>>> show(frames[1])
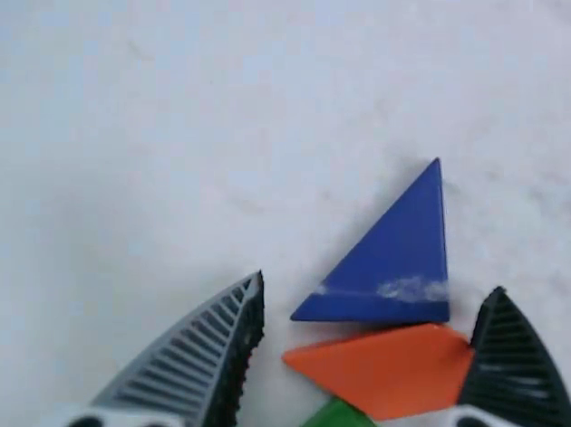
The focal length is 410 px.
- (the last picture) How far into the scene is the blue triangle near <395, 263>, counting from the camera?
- 11.8 cm
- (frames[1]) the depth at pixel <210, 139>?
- 14.1 cm
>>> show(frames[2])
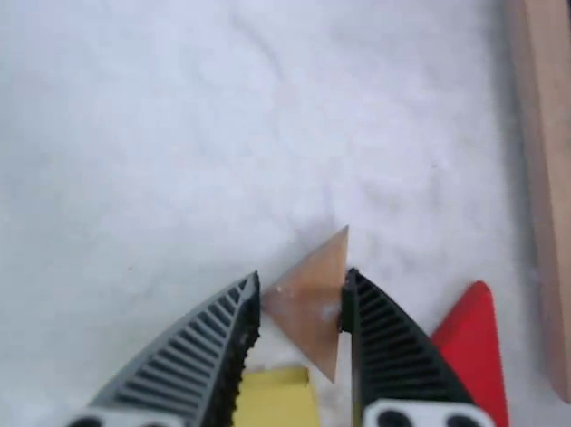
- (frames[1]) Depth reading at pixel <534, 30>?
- 11.8 cm
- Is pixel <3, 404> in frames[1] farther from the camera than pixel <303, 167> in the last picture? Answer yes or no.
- yes
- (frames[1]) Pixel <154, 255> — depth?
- 14.6 cm
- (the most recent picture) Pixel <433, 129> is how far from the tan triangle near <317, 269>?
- 5.0 cm
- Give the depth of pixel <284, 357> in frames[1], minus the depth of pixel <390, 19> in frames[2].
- 2.0 cm
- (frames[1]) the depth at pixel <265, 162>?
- 13.6 cm
